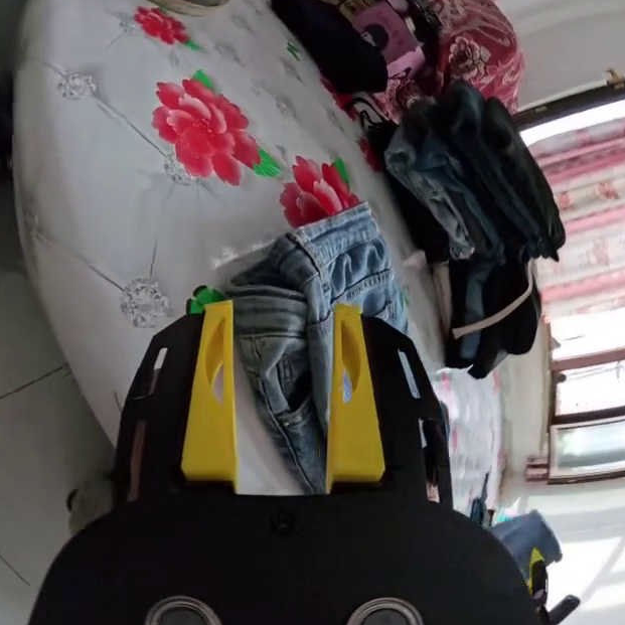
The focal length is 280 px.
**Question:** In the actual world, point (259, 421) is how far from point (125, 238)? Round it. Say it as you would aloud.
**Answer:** twenty-two centimetres

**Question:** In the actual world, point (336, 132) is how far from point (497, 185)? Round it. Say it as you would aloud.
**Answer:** thirty-eight centimetres

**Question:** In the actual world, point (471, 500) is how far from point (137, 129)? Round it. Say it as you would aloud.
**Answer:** one hundred seventy-nine centimetres

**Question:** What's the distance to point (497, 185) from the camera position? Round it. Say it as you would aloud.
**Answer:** fifty-two centimetres

